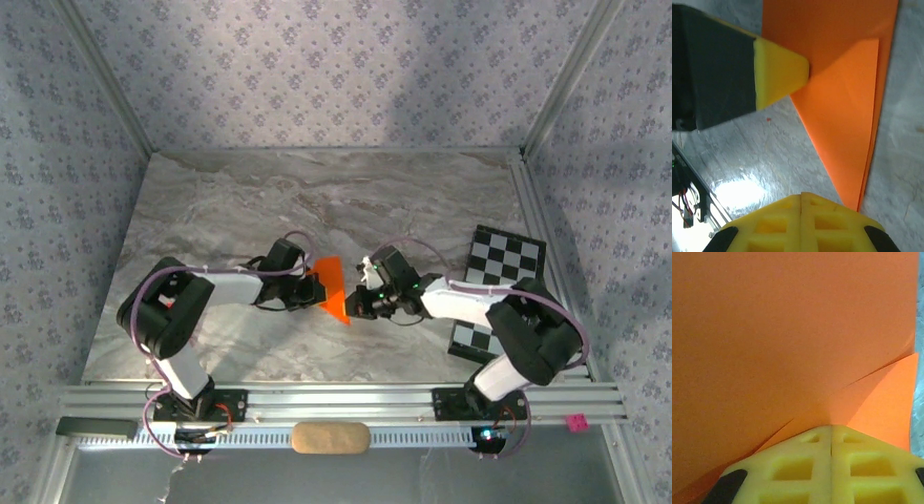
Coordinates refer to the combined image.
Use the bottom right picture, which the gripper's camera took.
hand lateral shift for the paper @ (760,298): left: 17 millimeters
